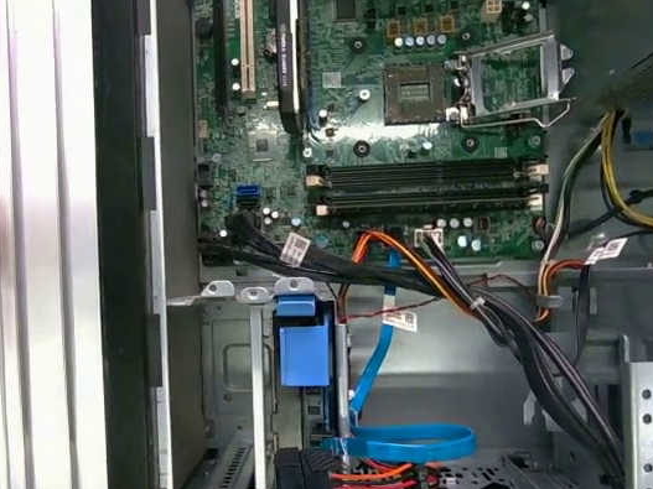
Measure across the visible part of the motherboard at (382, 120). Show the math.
True size ≈ 23.2 cm
Edge pixels: (197, 120), (533, 120)
Apparent size = 533 - 197 = 336 px
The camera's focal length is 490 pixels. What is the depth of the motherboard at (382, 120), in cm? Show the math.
Depth = focal length · true size / apparent size = 490 · 23.2 / 336 = 33.8 cm
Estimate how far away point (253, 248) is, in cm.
30.7
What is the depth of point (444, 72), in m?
0.344
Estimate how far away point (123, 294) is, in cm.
20.8
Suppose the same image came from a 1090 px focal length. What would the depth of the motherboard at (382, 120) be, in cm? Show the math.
Depth = focal length · true size / apparent size = 1090 · 23.2 / 336 = 75.3 cm
